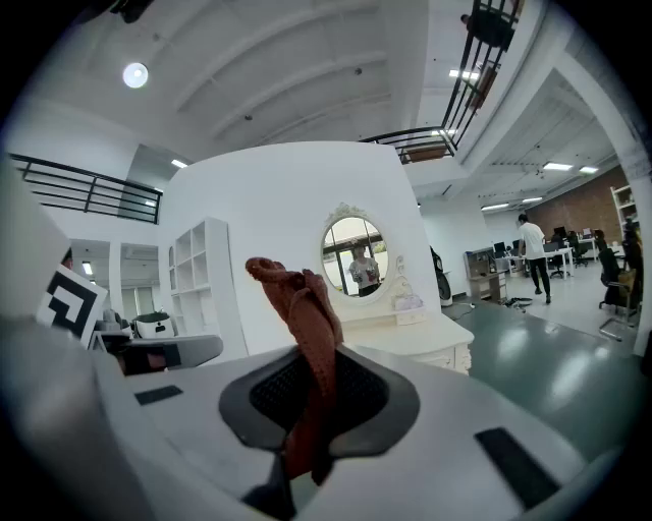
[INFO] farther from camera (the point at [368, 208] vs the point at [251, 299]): point at [251, 299]
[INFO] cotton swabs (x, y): not in the image
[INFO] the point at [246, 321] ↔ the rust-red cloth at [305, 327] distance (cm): 125.9
